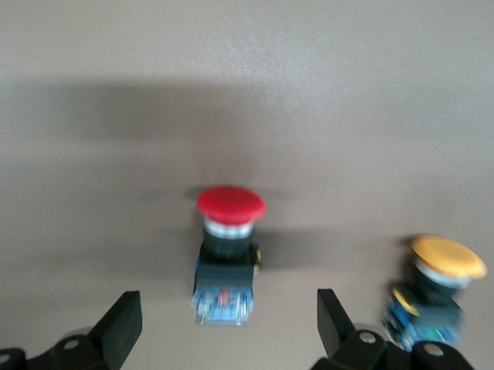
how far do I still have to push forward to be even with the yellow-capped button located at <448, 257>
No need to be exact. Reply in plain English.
In the gripper's forward direction, the gap from the tips to the yellow-capped button located at <448, 257> measures 2 centimetres.
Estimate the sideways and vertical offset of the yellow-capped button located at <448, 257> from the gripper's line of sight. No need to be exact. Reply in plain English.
To line the gripper up with the yellow-capped button located at <448, 257>, it should move 13 centimetres to the right and 1 centimetre up.
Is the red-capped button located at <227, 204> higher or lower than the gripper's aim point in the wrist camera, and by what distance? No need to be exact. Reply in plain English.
The vertical component of the red-capped button located at <227, 204>'s offset from the gripper axis, in the wrist image, is 5 centimetres up.
